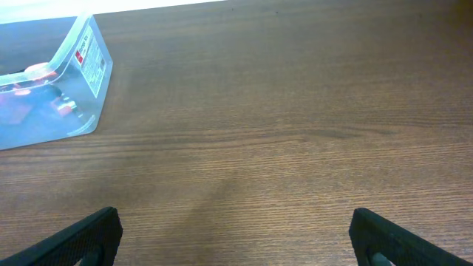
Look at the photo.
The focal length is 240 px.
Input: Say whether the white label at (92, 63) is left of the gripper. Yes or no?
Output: Yes
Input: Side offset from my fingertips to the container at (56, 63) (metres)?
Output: left 0.175
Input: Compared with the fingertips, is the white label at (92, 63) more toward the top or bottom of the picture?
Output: Top
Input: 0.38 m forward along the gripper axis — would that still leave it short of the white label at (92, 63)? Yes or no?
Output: No
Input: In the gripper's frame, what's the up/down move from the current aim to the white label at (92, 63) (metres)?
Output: up 0.025
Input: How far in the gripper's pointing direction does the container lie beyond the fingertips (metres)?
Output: 0.166
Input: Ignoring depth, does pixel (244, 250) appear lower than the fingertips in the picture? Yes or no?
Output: Yes
